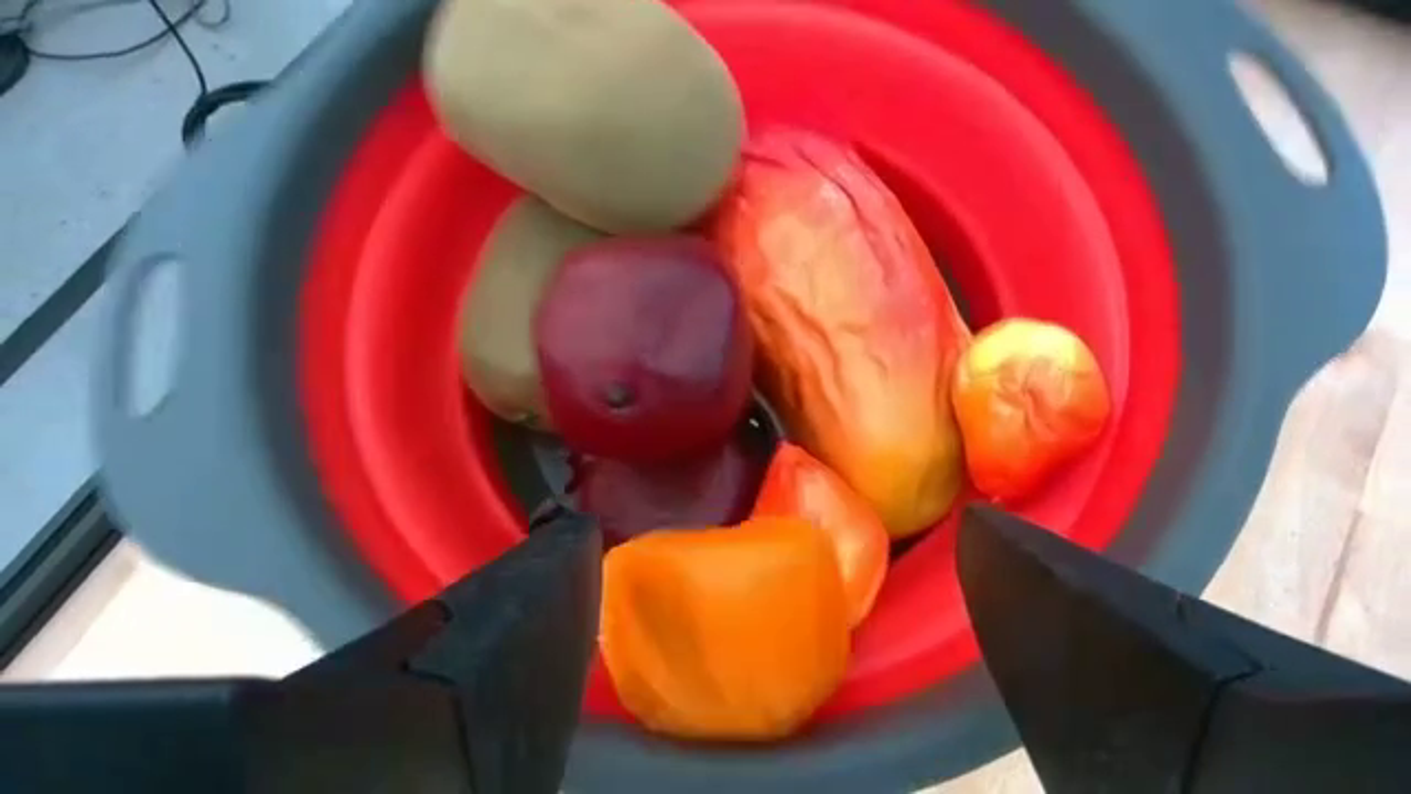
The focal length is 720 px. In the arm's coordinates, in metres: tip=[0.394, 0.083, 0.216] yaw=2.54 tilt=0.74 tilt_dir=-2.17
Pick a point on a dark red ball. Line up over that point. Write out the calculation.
Dark red ball: pixel (640, 342)
Going straight down, the gripper lands at: (774, 534)
Gap right in the image ≈ -0.022 m
Gap up in the image ≈ 0.032 m
Image right, in the arm's axes = (cos(yaw), sin(yaw)) = (cos(2.54), sin(2.54)) = (-0.824, 0.566)
Image up, in the arm's axes = (-sin(yaw), cos(yaw)) = (-0.566, -0.824)
Move = gap right * image right + gap up * image up = -0.022 * (-0.824, 0.566) + 0.032 * (-0.566, -0.824) = (0.000, -0.039) m
New position = tip + move = (0.394, 0.083) + (0.000, -0.039) = (0.394, 0.044) m
Distance to move = sqrt(0.000^2 + (-0.039)^2) = 0.039 m
Lined up before moving (within 0.02 m)? 0.039 >= 0.02, so no
